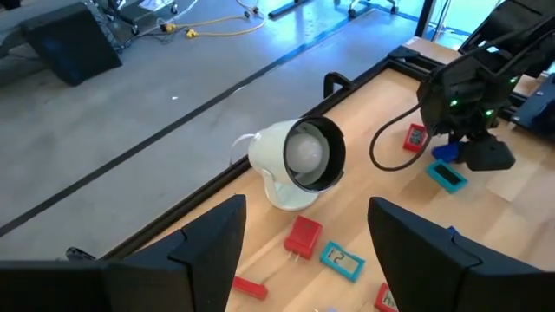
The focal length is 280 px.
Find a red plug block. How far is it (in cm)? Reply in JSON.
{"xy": [299, 243], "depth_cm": 44.4}
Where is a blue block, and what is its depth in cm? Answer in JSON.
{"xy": [446, 152], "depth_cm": 53.3}
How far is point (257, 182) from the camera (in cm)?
55.5
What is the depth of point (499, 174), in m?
0.516
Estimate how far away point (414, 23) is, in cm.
253.0
